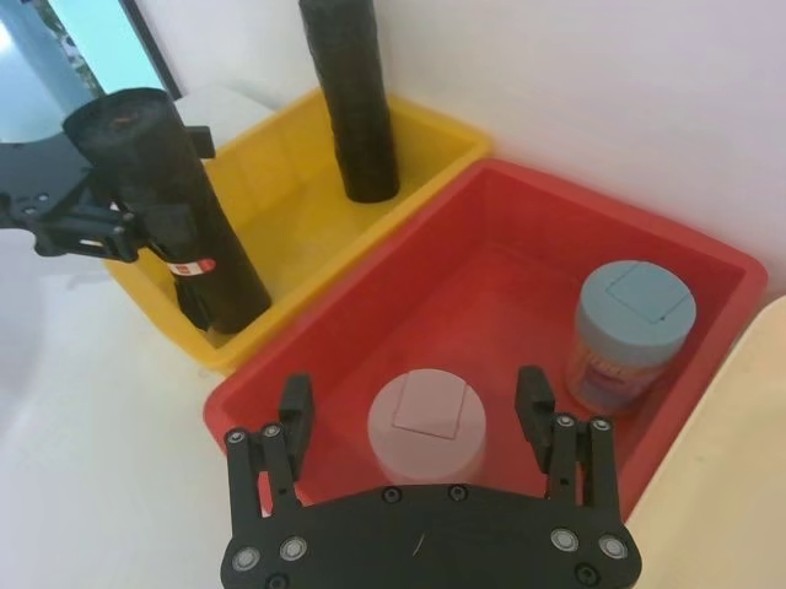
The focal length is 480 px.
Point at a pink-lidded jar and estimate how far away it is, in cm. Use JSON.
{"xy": [425, 427], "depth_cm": 19.7}
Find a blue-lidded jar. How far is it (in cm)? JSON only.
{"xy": [630, 330], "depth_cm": 21.1}
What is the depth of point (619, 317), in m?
0.216
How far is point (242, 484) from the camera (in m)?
0.133
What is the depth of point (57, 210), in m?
0.216
